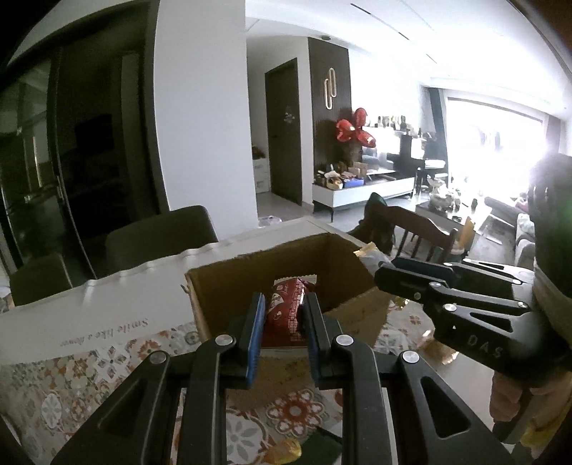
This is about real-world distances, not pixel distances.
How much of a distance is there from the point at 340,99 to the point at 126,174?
2.529 meters

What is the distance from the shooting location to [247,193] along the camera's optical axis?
1481mm

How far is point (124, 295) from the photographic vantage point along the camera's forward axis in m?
0.438

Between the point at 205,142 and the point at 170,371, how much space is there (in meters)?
1.373

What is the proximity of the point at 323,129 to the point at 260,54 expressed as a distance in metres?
1.660

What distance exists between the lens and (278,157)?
10.770 ft

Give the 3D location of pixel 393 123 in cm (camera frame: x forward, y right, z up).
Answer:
(287.1, 178.6, 194.6)

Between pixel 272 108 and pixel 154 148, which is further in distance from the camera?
pixel 272 108

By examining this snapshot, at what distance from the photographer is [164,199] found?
3.899ft

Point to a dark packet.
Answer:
[322,447]

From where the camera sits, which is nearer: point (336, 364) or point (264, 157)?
point (336, 364)

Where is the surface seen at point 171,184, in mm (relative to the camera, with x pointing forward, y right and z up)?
(1177, -679, 356)

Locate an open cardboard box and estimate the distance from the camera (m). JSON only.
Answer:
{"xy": [343, 265], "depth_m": 0.342}

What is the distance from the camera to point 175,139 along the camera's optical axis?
1.078 meters

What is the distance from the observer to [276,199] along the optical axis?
3.458 m

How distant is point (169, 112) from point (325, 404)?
56.08 inches

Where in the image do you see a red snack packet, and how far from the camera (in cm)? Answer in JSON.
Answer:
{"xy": [286, 311], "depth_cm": 12.1}

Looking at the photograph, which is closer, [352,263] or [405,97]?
[352,263]

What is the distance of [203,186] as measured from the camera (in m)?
1.295

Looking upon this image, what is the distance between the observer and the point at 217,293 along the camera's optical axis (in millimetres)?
299
